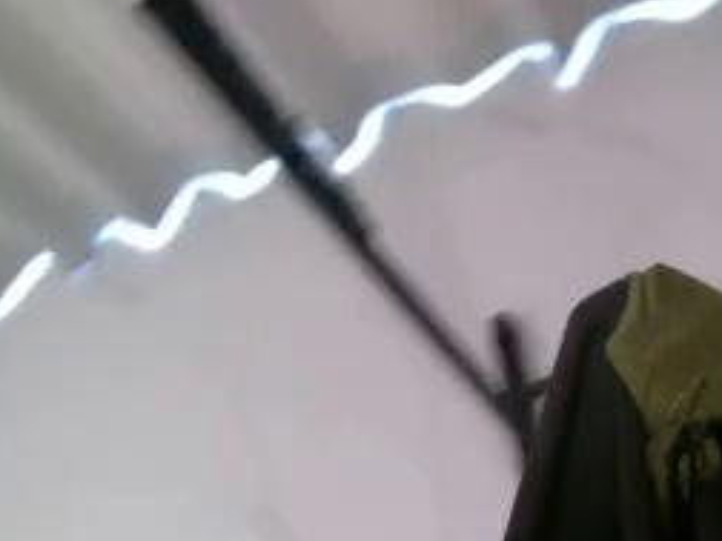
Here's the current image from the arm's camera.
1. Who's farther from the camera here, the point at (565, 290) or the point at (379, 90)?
point at (379, 90)
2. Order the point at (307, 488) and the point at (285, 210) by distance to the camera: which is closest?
point at (307, 488)
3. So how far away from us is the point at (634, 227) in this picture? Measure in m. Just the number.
1.30
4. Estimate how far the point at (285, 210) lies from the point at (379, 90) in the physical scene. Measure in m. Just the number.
0.26
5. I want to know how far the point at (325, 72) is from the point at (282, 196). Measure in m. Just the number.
0.23
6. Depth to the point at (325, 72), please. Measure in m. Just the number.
1.58
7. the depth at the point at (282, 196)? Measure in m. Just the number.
1.69
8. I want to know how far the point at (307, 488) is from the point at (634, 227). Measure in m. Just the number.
0.59
